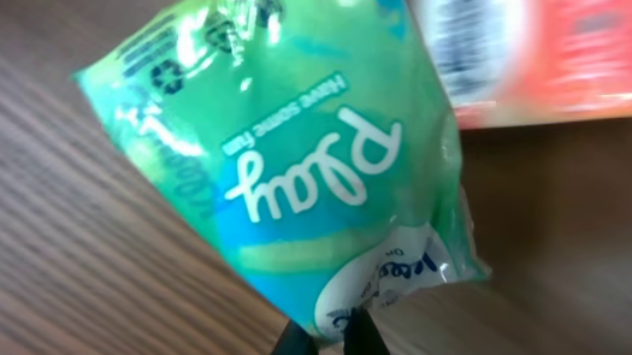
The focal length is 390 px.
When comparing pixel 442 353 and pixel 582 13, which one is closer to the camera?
pixel 582 13

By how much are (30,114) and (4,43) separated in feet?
0.074

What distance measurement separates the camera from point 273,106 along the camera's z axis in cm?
6.4

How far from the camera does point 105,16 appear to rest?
0.404 ft

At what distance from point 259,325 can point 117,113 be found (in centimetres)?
11.2

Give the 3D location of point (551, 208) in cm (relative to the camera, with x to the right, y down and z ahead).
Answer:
(8.4, 1.1, 13.4)

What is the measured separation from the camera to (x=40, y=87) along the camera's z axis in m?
0.131

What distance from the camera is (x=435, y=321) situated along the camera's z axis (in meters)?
0.150

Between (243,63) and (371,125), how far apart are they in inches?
0.92

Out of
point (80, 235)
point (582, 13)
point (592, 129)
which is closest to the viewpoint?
point (582, 13)

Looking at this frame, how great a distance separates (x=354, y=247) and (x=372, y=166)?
0.015m

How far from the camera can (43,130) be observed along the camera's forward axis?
13.5 centimetres

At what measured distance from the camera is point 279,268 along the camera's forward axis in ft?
0.226

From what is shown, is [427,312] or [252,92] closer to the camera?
[252,92]

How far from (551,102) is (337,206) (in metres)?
0.067

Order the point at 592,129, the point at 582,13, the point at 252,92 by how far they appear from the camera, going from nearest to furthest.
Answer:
the point at 252,92 → the point at 582,13 → the point at 592,129

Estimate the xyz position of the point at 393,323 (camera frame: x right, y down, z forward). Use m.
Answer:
(0.031, 0.057, 0.151)

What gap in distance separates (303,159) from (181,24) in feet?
0.099

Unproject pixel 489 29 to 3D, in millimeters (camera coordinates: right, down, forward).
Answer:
(42, -35, 92)

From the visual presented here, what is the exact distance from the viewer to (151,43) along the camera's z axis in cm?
6.7

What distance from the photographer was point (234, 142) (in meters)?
0.065

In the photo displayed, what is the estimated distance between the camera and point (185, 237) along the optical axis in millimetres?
145

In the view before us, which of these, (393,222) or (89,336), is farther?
(89,336)
